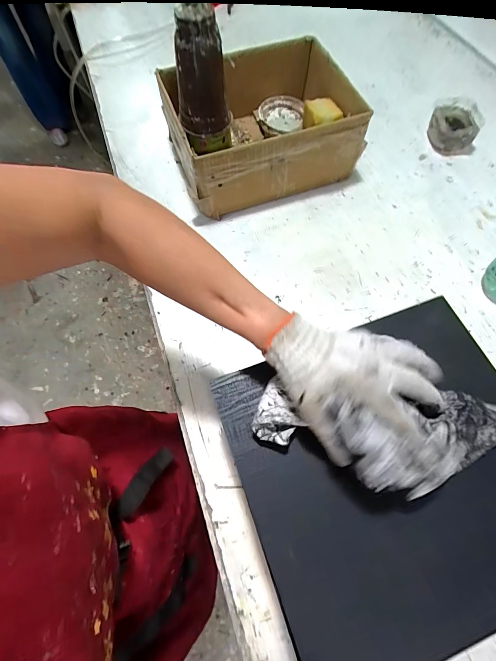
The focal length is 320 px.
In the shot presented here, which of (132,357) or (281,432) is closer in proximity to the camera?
(281,432)

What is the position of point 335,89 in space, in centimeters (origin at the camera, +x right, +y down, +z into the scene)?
(15.8, -43.3, 57.8)

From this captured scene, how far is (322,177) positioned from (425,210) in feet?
0.673

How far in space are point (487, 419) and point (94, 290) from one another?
161.5 centimetres

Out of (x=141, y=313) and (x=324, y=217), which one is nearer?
(x=324, y=217)

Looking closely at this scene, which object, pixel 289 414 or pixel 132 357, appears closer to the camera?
pixel 289 414

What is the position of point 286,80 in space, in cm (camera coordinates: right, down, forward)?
(8.4, -55.1, 71.0)

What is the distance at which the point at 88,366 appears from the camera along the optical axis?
1.390 meters

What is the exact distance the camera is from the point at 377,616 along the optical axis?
25.9 centimetres

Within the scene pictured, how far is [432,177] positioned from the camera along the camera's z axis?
642 millimetres

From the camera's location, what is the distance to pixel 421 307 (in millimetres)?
362

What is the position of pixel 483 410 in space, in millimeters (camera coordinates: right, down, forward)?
(229, 78, 313)

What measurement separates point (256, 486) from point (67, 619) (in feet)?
0.527

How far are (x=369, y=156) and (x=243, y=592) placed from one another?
0.756 metres

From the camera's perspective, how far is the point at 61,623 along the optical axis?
18.1 centimetres

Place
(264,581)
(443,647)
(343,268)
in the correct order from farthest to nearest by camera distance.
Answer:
(343,268), (264,581), (443,647)

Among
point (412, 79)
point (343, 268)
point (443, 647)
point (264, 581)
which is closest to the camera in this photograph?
point (443, 647)

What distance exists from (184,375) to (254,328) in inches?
9.39

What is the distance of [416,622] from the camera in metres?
0.253

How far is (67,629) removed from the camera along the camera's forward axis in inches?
7.23

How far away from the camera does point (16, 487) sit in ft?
0.628

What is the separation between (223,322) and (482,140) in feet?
2.550

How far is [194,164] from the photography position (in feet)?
1.666
